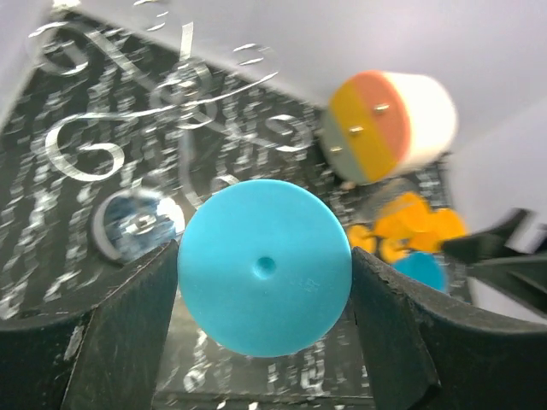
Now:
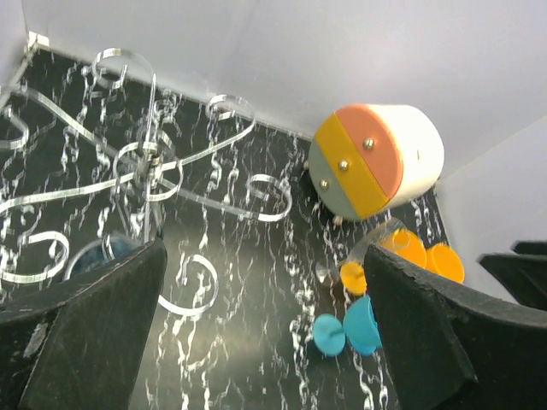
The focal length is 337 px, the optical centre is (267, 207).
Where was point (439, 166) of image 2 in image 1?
[449, 134]
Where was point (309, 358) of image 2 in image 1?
hidden
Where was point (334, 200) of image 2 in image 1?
[345, 165]
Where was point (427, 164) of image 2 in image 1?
[437, 131]
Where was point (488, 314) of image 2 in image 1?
on the gripper
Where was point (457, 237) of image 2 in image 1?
[464, 207]
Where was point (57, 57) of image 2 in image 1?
[87, 18]
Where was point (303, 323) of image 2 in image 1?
hidden
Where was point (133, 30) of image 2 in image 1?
out of view
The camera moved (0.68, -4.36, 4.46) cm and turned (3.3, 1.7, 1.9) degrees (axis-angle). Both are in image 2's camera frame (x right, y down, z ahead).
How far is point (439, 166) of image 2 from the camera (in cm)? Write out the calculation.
Match in image 1: (449, 134)
Lens distortion: small
With the camera's turn undone = (449, 134) rotated by (-3.3, -1.7, -1.9) degrees = (432, 149)
Shift in y = 149 - 166 = -17 px
Pixels from centre = 149 - 207 = -58 px
Depth = (focal length × move down - pixels from centre × move ahead) / shift = (337 × (-4.36) - (-58) × 4.46) / (-17) = (-1469.32 - (-258.68)) / (-17) = -1210.64 / (-17) = 71.2 cm
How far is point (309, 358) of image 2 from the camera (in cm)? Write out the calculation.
Match in image 1: hidden, so can't triangulate
Depth ≈ 60.8 cm
